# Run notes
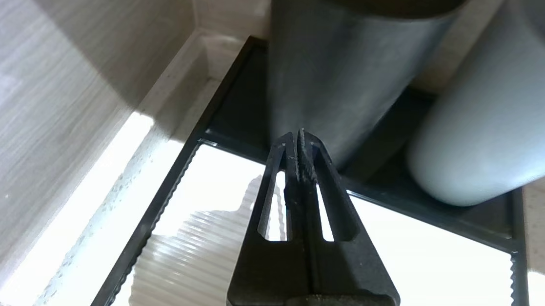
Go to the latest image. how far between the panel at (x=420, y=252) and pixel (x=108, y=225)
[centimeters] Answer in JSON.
{"result_cm": 19.5}
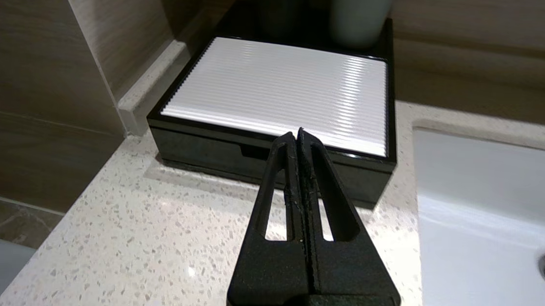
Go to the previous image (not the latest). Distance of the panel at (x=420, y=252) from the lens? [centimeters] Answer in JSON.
{"result_cm": 18.1}
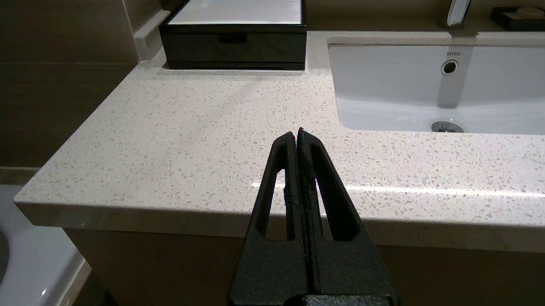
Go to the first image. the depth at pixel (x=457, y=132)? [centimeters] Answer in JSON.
{"result_cm": 16.8}
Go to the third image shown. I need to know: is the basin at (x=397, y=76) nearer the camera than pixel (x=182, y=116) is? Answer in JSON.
{"result": false}
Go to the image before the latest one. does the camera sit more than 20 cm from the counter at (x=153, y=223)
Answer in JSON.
{"result": true}
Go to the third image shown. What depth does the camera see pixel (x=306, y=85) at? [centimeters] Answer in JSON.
{"result_cm": 45.3}
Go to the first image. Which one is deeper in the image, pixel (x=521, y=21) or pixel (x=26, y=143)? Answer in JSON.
{"result": "pixel (x=26, y=143)"}
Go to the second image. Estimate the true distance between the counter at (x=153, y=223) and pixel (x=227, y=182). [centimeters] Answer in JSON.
{"result_cm": 7.7}
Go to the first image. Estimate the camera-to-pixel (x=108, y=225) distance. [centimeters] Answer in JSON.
{"result_cm": 20.7}
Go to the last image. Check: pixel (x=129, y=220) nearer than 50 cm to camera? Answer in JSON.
{"result": true}
